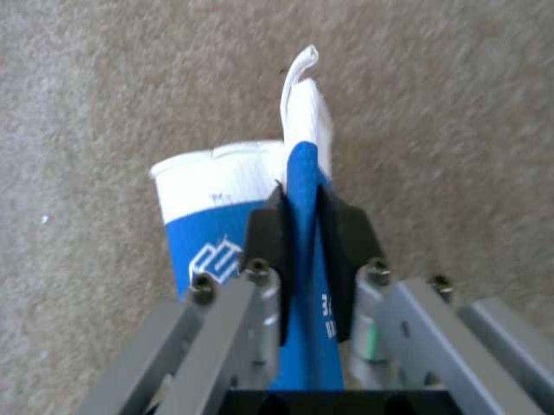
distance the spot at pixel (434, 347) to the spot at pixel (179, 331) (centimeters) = 5.9
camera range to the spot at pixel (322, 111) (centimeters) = 13.7
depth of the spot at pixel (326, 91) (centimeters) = 16.5
